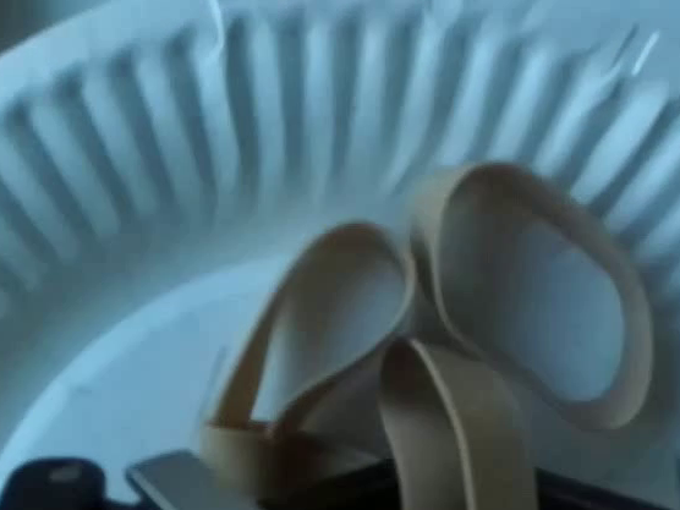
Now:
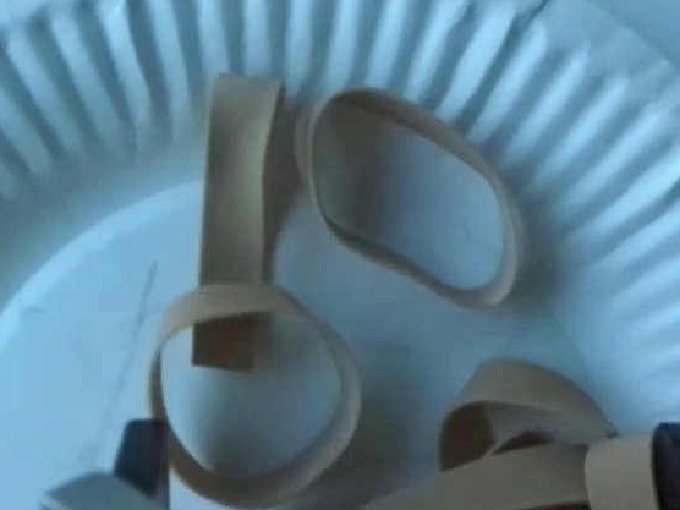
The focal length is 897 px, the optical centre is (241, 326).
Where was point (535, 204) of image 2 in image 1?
[664, 314]
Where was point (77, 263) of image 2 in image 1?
[138, 340]
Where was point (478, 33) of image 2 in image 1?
[622, 116]
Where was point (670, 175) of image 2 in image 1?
out of view
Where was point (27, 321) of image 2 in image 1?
[75, 402]
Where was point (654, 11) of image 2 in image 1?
out of view
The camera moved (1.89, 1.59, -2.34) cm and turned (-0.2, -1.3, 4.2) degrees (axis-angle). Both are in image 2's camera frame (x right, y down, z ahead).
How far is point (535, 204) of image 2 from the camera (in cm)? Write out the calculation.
Match in image 1: (664, 314)
Lens distortion: small
Corrected for the turn = (664, 314) rotated by (0.2, 1.3, -4.2) degrees = (687, 279)
Disparity in x = 687 - 535 = 152 px
Pixels from centre = 687 - 241 = 446 px
Depth = (focal length × move right - pixels from centre × move ahead) / disparity = (897 × 1.89 - 446 × (-2.34)) / 152 = (1695.33 - (-1043.64)) / 152 = 2738.97 / 152 = 18.0 cm
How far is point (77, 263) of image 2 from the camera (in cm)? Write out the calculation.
Match in image 1: (138, 340)
Lens distortion: small
Corrected for the turn = (138, 340) rotated by (0.2, 1.3, -4.2) degrees = (160, 344)
Disparity in x = 160 - 77 = 83 px
Pixels from centre = 160 - 241 = -81 px
Depth = (focal length × move right - pixels from centre × move ahead) / disparity = (897 × 1.89 - (-81) × (-2.34)) / 83 = (1695.33 - 189.54) / 83 = 1505.79 / 83 = 18.1 cm
